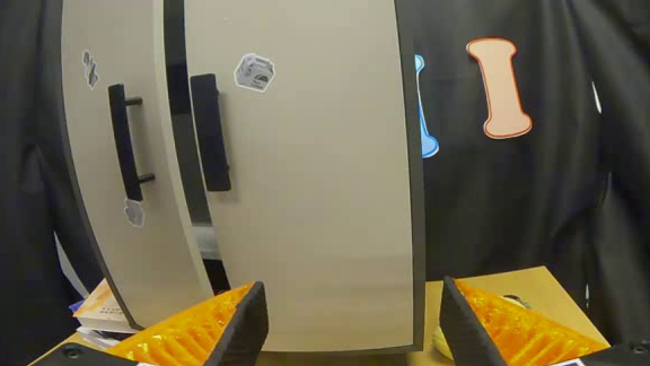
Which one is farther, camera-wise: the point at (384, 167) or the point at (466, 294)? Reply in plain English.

Between the point at (384, 167) and the point at (466, 294), the greater distance from the camera belongs to the point at (384, 167).

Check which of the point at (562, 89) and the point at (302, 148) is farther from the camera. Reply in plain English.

Between the point at (562, 89) and the point at (302, 148), the object deeper in the scene is the point at (562, 89).

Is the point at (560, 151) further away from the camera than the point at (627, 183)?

Yes.

